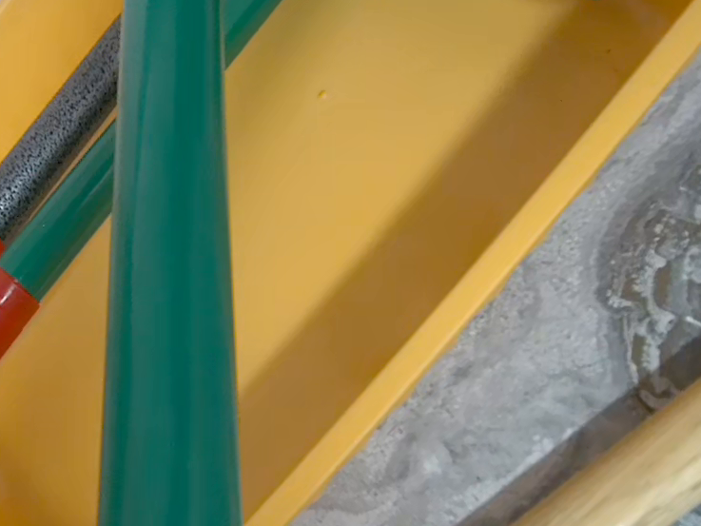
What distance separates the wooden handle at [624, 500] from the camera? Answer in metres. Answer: roughly 0.201 m
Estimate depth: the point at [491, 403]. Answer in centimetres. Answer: roughly 23.8 cm
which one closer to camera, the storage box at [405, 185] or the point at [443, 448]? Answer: the point at [443, 448]
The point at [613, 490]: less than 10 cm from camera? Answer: no
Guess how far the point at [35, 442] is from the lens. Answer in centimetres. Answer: roughly 26.2 cm
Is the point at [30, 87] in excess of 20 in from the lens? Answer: no
